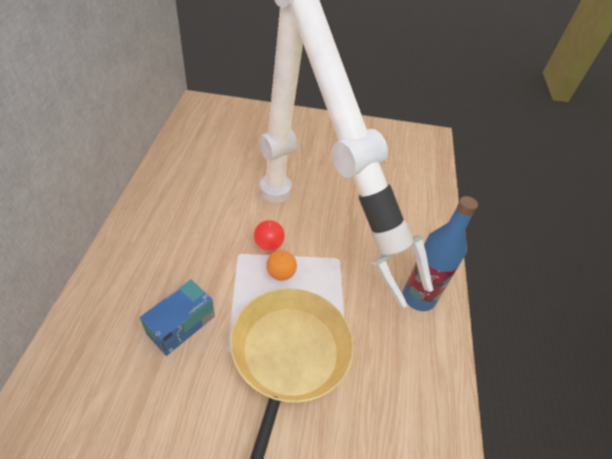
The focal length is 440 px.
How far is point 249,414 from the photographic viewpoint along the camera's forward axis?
805 millimetres

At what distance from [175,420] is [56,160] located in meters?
0.546

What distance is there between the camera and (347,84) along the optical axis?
2.469ft

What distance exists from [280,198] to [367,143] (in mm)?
446

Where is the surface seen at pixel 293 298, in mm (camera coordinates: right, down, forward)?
(-27, 147, 944)

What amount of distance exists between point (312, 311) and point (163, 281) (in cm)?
34.0

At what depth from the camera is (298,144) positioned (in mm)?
1329

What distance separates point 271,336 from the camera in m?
0.906

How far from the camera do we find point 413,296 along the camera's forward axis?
3.156 feet

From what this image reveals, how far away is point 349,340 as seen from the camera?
0.879 m

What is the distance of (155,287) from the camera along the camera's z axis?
961 millimetres

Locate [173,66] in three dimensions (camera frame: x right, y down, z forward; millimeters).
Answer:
(-408, -501, 1335)

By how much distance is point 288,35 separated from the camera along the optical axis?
81.7 centimetres

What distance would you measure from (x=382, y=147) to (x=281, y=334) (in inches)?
16.84

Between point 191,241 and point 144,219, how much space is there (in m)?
0.146

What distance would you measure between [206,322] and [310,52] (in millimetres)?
564

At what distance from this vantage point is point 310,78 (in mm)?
2778

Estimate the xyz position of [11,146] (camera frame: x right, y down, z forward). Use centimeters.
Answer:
(-49.4, -14.0, 70.6)
